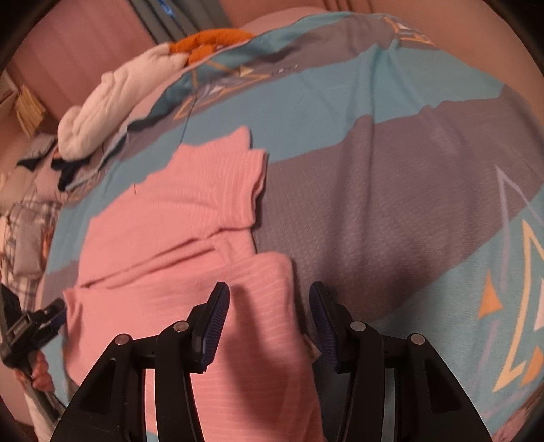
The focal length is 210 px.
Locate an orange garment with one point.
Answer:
(207,41)

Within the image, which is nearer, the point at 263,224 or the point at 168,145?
the point at 263,224

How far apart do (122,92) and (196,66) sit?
268 millimetres

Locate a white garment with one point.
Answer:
(112, 99)

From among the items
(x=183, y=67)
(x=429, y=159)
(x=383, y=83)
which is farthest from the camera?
(x=183, y=67)

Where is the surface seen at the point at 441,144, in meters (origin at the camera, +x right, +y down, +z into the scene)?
(0.165, -0.086, 0.140)

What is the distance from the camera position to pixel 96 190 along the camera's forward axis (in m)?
0.423

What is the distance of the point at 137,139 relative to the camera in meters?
0.434

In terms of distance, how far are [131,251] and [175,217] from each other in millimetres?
77

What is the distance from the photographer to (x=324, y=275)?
0.417 ft

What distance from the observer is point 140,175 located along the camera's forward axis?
1.047ft

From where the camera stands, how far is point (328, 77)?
0.862ft

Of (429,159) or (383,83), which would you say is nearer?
(429,159)

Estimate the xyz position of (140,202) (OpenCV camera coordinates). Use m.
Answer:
(-0.193, -0.046, 0.263)

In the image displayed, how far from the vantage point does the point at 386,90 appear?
195 millimetres

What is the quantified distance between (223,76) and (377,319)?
1.847 feet

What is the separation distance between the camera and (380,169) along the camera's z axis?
0.150 m

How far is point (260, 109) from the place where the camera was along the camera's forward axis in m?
0.271

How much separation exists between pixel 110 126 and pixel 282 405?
76.1cm
